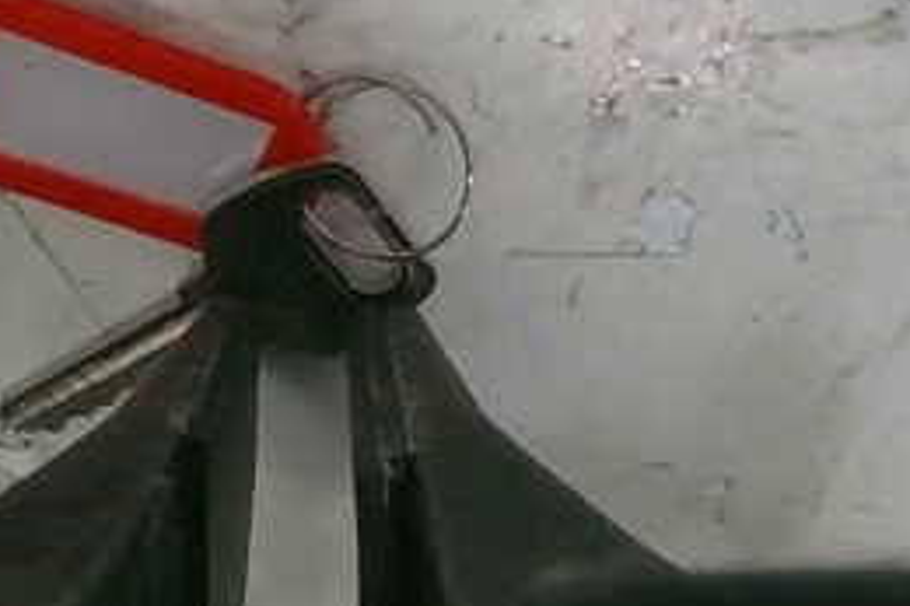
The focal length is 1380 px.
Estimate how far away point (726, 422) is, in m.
0.161
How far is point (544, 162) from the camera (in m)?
0.146
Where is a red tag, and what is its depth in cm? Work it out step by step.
Position in the image: (82, 113)
Opposite edges: (57, 204), (124, 5)
Apparent size = sqrt((124 - 57)^2 + (204 - 5)^2) = 210 px
Physical size: about 2.2 cm
Distance = focal length * physical size / apparent size = 1380 * 2.2 / 210 = 14.5 cm
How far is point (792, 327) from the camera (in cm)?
15.5
